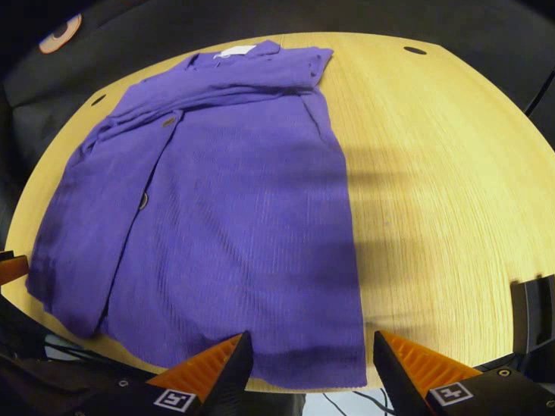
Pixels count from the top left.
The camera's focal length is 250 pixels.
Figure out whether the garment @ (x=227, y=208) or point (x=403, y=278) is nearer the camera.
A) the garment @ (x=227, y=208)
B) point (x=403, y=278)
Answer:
B) point (x=403, y=278)
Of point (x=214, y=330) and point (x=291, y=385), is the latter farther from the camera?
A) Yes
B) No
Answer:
B) No
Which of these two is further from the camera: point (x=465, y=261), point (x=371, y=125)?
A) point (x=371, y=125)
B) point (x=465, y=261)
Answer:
A) point (x=371, y=125)
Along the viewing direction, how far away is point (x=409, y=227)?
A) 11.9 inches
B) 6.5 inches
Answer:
B) 6.5 inches
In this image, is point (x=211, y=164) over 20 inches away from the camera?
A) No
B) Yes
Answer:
A) No
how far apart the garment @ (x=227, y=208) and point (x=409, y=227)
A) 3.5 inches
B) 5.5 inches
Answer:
B) 5.5 inches
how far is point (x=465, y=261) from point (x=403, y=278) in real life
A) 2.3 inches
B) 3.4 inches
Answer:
A) 2.3 inches
